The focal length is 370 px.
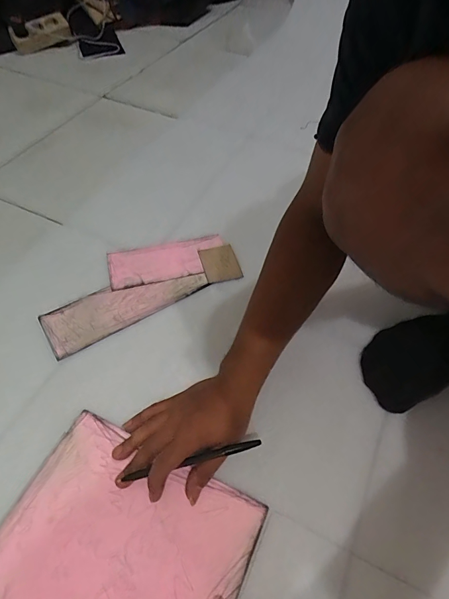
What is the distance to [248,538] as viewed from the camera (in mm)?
380

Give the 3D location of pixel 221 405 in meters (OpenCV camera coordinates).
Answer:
(-0.003, 0.117, 0.408)

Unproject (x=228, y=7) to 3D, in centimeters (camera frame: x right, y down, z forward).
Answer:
(1.3, -107.2, 136.6)

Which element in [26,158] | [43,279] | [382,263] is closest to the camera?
[382,263]

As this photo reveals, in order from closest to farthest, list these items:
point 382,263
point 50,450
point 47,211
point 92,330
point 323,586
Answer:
1. point 382,263
2. point 323,586
3. point 50,450
4. point 92,330
5. point 47,211

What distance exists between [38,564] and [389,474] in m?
0.374

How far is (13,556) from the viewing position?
361mm

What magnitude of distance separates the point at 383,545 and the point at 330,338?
23.9 centimetres

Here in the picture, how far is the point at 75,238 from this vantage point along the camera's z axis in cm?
64.0

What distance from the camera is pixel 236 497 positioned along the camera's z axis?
1.314 ft

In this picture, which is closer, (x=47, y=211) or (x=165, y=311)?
(x=165, y=311)

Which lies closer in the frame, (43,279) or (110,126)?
(43,279)

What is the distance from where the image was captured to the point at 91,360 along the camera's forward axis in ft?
1.593

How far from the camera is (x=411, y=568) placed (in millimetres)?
366

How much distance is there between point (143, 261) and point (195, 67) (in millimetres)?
739

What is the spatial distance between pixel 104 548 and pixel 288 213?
40.4cm

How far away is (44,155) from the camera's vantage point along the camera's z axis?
747 mm

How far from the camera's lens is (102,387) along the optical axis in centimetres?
46.4

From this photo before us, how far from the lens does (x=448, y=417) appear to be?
451 mm

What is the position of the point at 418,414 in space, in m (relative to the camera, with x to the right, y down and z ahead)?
(0.238, 0.141, 0.455)

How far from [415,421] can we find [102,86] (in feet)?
3.319

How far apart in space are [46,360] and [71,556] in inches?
8.74

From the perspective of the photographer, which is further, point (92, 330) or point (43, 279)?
point (43, 279)
